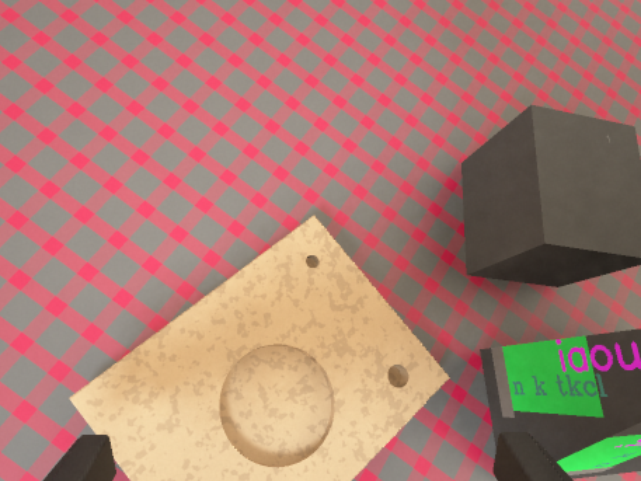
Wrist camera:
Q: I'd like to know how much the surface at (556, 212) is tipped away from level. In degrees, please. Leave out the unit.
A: 0
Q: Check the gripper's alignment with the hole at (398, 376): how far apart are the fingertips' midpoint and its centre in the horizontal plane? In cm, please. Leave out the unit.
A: 5
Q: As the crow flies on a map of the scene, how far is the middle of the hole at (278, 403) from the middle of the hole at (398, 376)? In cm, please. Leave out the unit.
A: 4
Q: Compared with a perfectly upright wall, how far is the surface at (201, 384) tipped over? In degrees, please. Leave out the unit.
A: 90
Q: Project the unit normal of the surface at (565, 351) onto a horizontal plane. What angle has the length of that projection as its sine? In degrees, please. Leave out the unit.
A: 90
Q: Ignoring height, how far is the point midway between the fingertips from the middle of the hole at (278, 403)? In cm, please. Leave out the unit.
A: 1
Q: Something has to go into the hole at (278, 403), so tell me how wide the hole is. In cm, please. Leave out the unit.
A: 4
